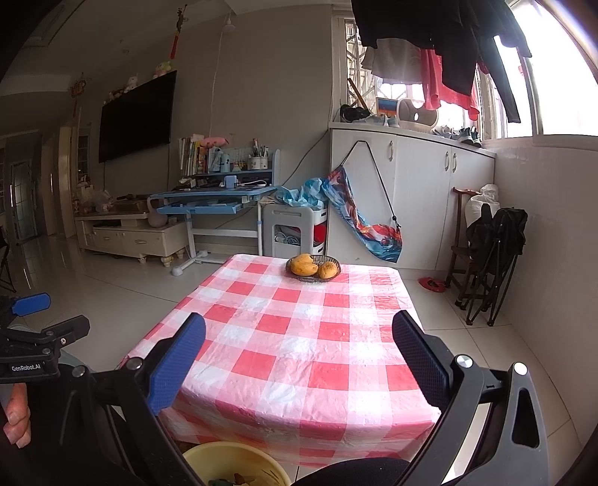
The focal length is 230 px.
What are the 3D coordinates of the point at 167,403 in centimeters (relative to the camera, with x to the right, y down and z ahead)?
(-4.8, 5.6, 6.0)

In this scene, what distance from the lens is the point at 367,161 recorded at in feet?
4.160

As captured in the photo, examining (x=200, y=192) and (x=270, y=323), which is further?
(x=200, y=192)

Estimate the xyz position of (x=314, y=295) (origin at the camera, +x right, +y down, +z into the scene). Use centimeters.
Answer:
(3.6, 10.1, 51.6)

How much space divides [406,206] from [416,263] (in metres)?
0.400

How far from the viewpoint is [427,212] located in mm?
1312

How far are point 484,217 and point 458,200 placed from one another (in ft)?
1.177

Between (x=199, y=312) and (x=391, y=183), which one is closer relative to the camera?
(x=199, y=312)

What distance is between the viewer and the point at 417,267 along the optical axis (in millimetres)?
1443

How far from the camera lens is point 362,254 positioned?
4.735 feet

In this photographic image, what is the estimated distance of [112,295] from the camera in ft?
3.750

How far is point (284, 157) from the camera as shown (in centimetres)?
156.4

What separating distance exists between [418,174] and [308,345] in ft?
4.294

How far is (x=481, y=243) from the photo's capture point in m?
0.890

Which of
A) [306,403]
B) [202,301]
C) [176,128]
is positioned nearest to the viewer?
[306,403]

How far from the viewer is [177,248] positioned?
5.399 feet

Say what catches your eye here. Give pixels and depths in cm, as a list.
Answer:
- table (284,359): 32.8 cm
- folded chair (489,258): 86.6 cm

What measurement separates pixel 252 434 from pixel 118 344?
37.43 inches
